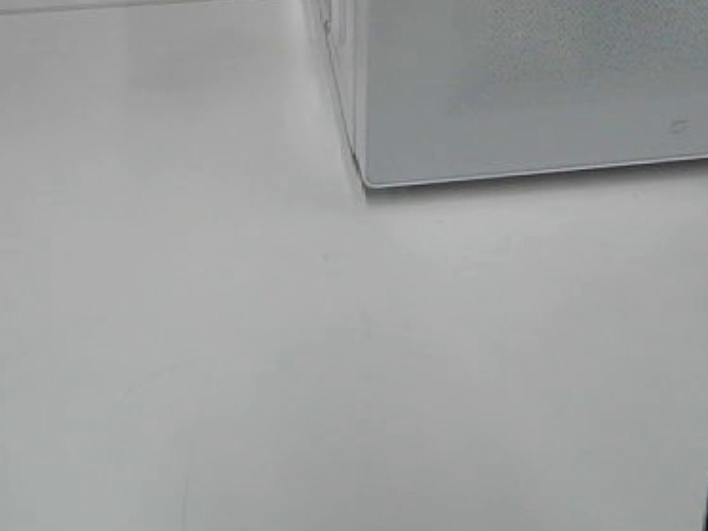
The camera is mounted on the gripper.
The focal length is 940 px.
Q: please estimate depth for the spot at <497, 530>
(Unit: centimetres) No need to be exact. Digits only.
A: 40
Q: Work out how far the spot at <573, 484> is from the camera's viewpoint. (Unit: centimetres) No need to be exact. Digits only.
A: 42
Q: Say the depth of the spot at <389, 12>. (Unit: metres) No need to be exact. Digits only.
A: 0.46
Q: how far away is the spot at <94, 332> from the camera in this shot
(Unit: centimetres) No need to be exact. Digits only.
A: 48
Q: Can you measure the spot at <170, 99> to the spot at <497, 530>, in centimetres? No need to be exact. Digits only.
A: 37
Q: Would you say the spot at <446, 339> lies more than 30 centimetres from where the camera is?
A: yes
